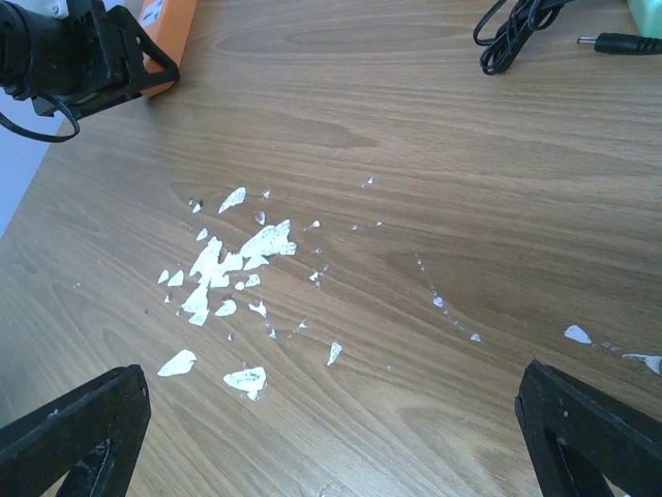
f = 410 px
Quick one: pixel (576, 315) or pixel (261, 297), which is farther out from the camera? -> pixel (261, 297)
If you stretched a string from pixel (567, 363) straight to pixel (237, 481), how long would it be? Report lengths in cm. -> 17.5
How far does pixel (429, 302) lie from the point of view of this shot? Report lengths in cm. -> 19.2
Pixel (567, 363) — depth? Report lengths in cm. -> 15.5
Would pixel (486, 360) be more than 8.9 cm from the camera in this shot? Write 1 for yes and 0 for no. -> 1
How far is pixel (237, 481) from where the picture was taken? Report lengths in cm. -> 21.7
